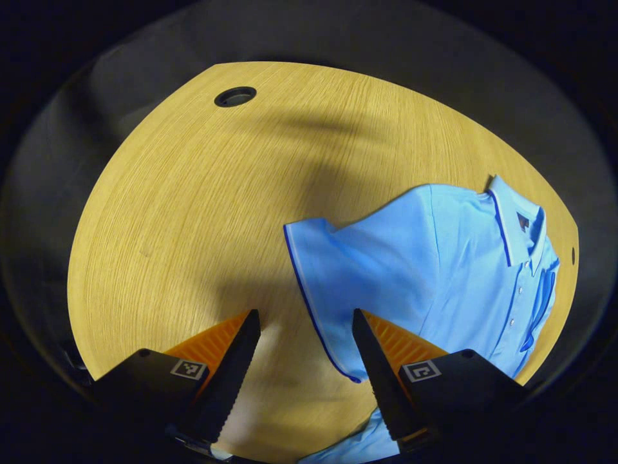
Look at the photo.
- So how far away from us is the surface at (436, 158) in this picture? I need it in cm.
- Roughly 19.0 cm from the viewpoint.
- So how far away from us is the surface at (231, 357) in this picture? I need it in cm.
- Roughly 8.3 cm from the viewpoint.
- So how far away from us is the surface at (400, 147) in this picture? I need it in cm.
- Roughly 18.9 cm from the viewpoint.
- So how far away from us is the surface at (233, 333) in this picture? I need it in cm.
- Roughly 10.8 cm from the viewpoint.
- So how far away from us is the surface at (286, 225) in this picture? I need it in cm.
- Roughly 16.2 cm from the viewpoint.
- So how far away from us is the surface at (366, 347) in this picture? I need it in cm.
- Roughly 10.5 cm from the viewpoint.
